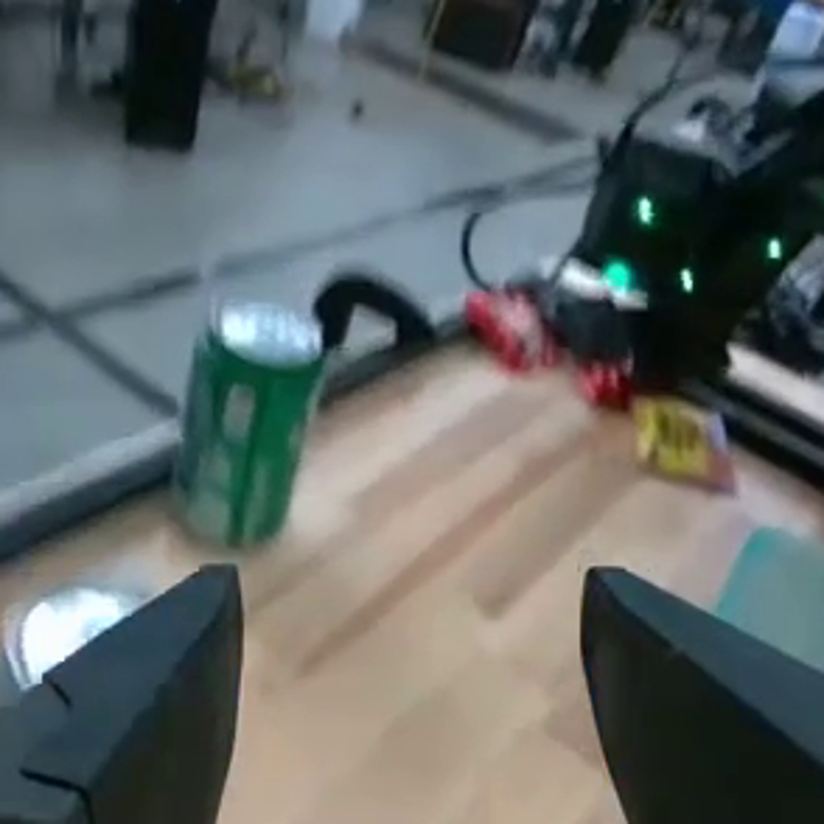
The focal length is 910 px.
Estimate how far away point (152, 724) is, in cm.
6.8
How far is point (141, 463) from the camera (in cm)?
50.2
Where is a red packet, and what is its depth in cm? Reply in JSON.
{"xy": [679, 433], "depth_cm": 67.9}
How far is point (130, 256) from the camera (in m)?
2.67
